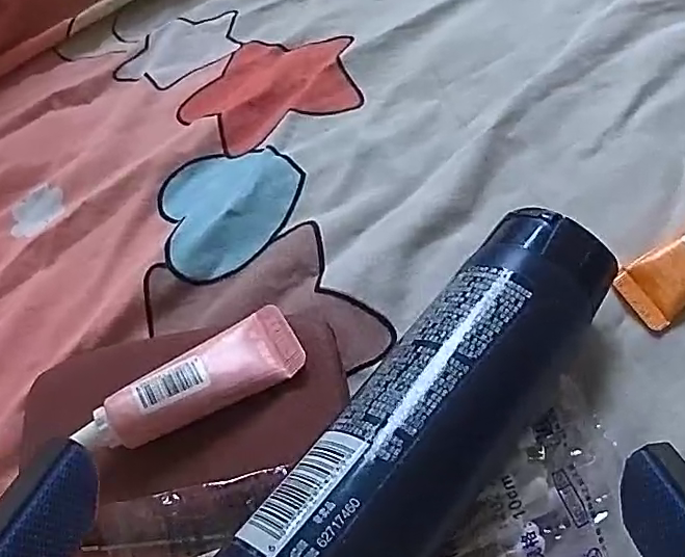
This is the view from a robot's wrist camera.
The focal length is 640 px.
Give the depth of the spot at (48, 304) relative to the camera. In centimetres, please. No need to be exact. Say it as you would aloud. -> twenty-two centimetres
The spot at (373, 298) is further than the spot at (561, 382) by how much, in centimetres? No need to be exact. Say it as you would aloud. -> three centimetres
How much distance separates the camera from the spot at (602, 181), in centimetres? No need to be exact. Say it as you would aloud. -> twenty-one centimetres
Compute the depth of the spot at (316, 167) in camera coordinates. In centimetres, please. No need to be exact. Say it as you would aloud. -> twenty-four centimetres
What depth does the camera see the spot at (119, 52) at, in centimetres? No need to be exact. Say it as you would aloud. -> thirty-one centimetres
